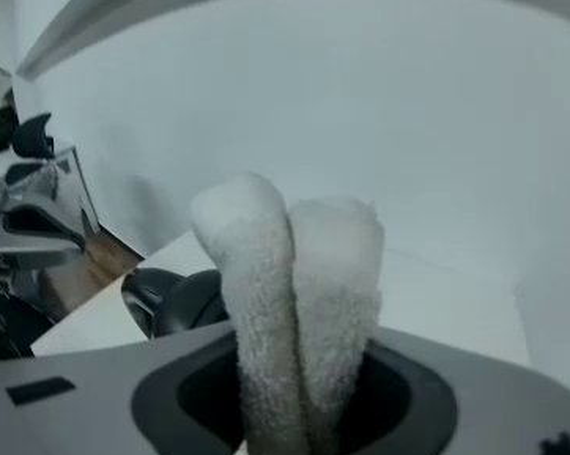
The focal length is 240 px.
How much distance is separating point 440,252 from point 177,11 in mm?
924

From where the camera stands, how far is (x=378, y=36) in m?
0.316

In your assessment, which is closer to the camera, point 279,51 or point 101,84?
point 279,51

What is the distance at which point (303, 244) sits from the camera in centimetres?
8.5

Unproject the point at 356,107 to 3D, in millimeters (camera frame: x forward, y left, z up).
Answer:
(407, -137, 228)

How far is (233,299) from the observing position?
0.083 meters

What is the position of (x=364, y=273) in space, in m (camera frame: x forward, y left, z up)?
(0.079, -0.027, -0.016)

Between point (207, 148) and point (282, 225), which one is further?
point (207, 148)

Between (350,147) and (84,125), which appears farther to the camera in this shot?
(84,125)

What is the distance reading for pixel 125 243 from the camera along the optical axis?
1.626 m

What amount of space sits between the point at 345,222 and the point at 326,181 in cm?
45.8

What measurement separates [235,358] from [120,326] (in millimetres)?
416

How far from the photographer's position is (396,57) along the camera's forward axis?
322mm

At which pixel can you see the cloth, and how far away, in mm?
(292, 317), 81 mm

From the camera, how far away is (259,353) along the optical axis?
7.4 cm

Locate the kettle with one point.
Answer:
[175, 301]

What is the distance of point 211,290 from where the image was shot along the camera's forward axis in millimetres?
182

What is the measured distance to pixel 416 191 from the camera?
433 millimetres

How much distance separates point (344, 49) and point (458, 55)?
20.5 cm
